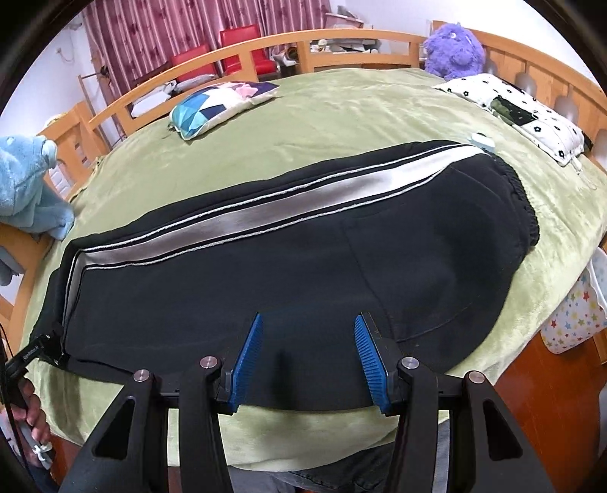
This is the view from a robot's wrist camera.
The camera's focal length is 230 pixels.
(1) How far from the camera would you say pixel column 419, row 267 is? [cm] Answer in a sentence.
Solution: In this image, the depth of pixel column 419, row 267 is roughly 20.6 centimeters.
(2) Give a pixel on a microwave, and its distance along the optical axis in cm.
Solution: I'd need a view that shows the microwave, and this one doesn't.
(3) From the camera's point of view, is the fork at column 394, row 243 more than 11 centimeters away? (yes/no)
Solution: I can't answer that: there isn't a fork in the photo.
